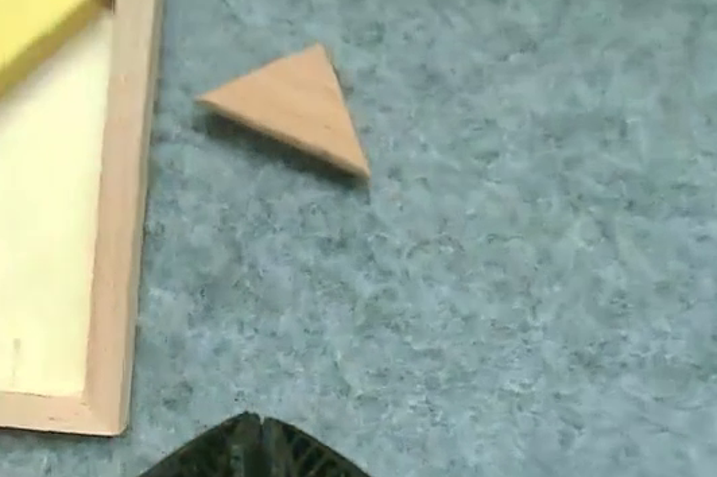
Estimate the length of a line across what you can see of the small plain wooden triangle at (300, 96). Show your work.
True span ~ 2.4 cm
Edges: (281, 140), (323, 47)
Apparent span = sqrt((323 - 281)**2 + (140 - 47)**2) = 102 px
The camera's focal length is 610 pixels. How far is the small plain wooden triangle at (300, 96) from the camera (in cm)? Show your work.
Distance from the camera = focal length * true span / apparent span = 610 * 2.4 / 102 = 14.4 cm
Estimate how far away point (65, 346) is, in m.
0.160
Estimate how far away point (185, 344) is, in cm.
16.1
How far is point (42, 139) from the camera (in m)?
0.156
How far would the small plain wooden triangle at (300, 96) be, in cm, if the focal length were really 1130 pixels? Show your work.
Distance from the camera = focal length * true span / apparent span = 1130 * 2.4 / 102 = 26.6 cm
